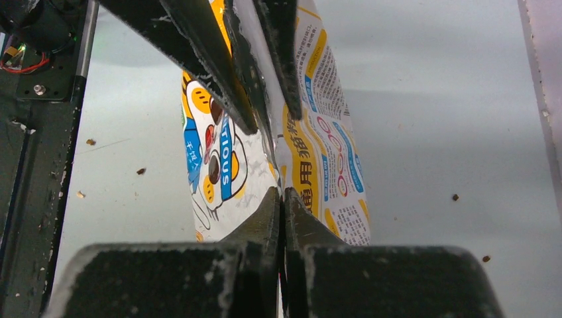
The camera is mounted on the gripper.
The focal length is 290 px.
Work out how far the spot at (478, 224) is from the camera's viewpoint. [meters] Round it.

0.41 m

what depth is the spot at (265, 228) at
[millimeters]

91 mm

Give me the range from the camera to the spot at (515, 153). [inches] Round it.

17 in

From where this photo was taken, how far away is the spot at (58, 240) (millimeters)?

373 mm

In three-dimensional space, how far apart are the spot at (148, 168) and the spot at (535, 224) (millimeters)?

565 mm

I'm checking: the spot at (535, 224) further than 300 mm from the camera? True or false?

true

